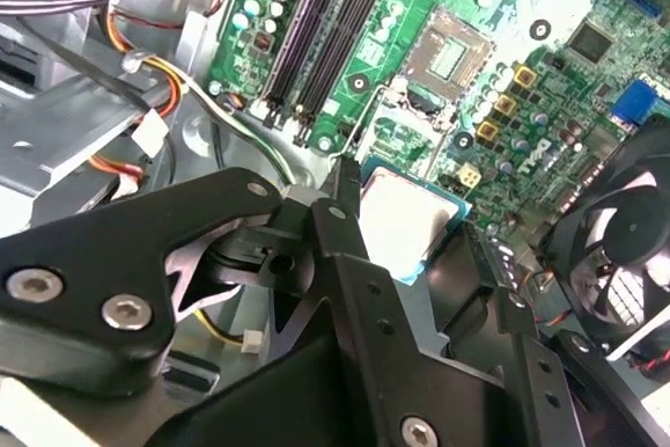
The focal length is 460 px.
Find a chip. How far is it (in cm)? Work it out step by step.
Pixel: (588, 43)
Edge pixels: (575, 33), (605, 54)
Size in the image = √((605 − 575)² + (54 − 33)²) = 37 px
Physical size ≈ 2.2 cm
Depth = focal length × physical size / size in the image = 460 × 2.2 / 37 = 27.4 cm
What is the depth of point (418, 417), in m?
0.067
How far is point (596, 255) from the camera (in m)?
0.238
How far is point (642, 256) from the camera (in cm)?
20.2
